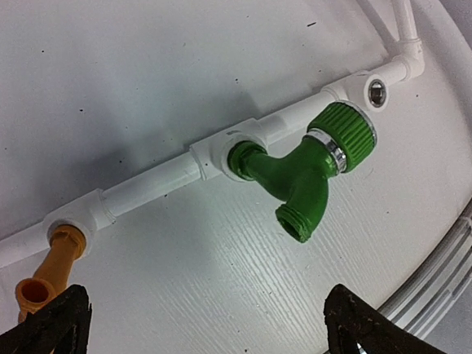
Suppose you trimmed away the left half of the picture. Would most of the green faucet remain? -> yes
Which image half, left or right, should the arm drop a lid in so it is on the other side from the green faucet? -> left
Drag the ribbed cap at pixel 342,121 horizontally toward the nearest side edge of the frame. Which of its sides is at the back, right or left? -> left
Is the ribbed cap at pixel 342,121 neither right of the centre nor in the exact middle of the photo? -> no
